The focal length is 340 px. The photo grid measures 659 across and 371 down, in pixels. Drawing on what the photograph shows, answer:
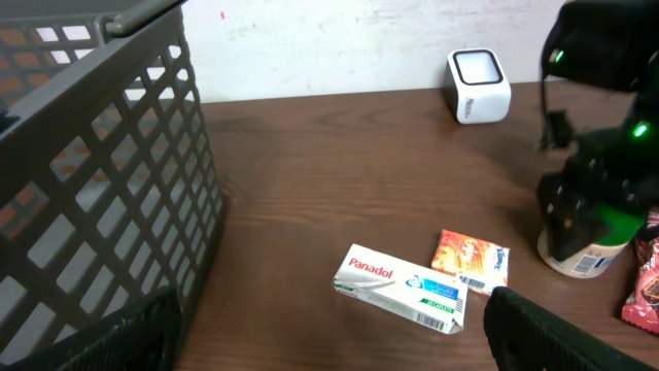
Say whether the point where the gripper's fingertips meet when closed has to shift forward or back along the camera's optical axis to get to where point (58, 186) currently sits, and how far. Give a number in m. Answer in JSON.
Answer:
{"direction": "forward", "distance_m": 0.064}

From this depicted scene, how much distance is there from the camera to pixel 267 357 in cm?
31.6

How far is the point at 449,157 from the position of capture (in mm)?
512

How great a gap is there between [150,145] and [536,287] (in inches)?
15.35

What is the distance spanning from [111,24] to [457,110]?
0.495m

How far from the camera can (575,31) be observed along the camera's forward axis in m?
0.259

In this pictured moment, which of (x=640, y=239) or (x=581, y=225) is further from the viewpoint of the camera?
(x=640, y=239)

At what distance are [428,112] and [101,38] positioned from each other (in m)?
0.517

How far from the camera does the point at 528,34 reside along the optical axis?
602 mm

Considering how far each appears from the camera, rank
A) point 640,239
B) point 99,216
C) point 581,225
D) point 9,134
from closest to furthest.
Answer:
1. point 9,134
2. point 99,216
3. point 581,225
4. point 640,239

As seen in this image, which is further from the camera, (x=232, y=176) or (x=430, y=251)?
(x=232, y=176)

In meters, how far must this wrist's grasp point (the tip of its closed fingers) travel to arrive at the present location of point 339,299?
0.273

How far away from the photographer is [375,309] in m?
0.344

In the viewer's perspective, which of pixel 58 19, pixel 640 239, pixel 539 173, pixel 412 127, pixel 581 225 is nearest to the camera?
pixel 581 225

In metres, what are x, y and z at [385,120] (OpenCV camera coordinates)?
(0.095, -0.117, 0.594)

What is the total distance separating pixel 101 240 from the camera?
0.194 m

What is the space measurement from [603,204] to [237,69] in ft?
1.967

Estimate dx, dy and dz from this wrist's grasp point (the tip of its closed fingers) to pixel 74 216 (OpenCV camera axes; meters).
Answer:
(-0.133, -0.018, 0.077)

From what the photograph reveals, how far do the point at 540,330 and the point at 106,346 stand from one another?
8.9 cm

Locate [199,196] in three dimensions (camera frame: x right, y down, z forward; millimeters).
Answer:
(-133, 10, 334)

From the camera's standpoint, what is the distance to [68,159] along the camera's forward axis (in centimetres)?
17.7

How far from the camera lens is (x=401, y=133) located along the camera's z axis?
561 millimetres

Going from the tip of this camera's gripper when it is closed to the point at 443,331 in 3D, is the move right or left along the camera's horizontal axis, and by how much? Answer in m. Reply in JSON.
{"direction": "right", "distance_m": 0.107}

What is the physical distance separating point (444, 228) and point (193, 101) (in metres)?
0.317

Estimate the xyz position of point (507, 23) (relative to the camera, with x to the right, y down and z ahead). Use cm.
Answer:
(31.1, -29.0, 59.0)

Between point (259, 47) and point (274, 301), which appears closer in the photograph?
point (274, 301)

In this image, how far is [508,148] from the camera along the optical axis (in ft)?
1.695
